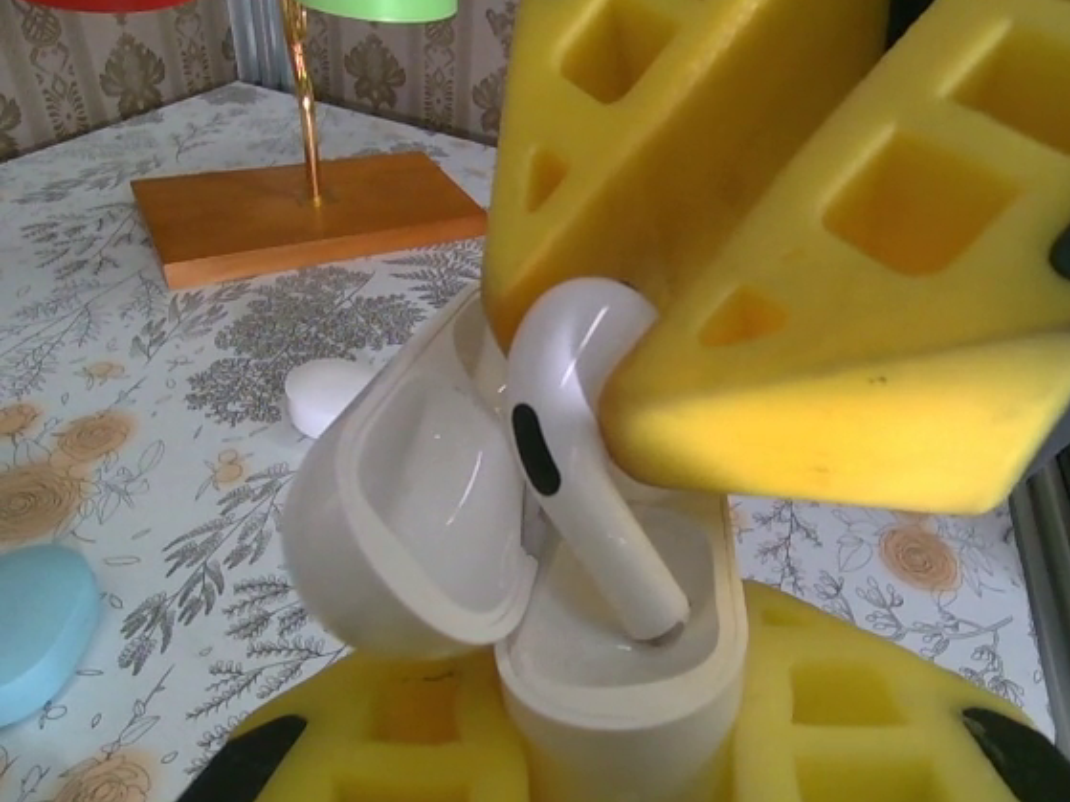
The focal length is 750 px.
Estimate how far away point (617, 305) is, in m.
0.06
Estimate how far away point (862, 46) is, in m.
0.08
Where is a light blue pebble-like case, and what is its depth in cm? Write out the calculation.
Pixel: (48, 588)
Opposite edges: (49, 546), (49, 699)
Size in the image = 699 - 546 = 153 px
Actual size ≈ 5.2 cm
Distance from the camera = focal length × actual size / size in the image = 750 × 5.2 / 153 = 25.5 cm
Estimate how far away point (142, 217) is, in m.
0.48
